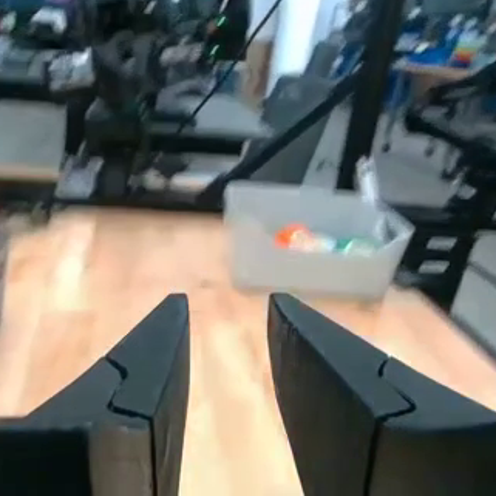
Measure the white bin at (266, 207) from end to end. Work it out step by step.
Actual span ~ 18.9 cm
Endpoints: (228, 232), (403, 250)
Span in pixels = sqrt((403 - 228)**2 + (250 - 232)**2) = 176 px
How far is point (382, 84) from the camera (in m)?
0.714
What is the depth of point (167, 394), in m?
0.067
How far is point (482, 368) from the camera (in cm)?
45.7
